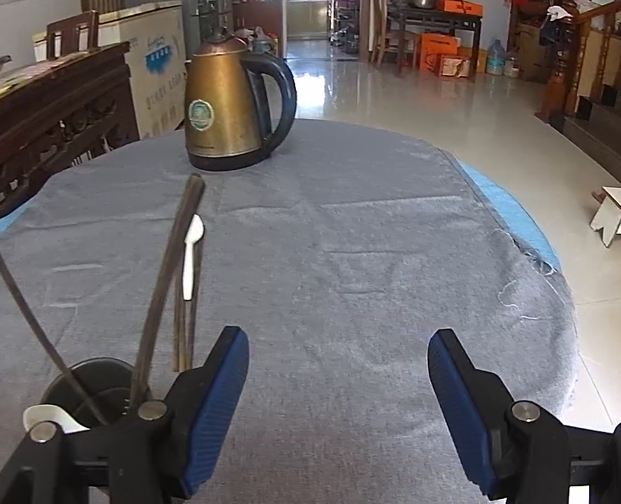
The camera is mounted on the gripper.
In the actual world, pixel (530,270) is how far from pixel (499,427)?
That's roughly 410 mm.
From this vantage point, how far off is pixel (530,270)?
It's roughly 417 mm from the lens.
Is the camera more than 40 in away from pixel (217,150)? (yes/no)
no
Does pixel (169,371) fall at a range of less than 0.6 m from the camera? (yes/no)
yes
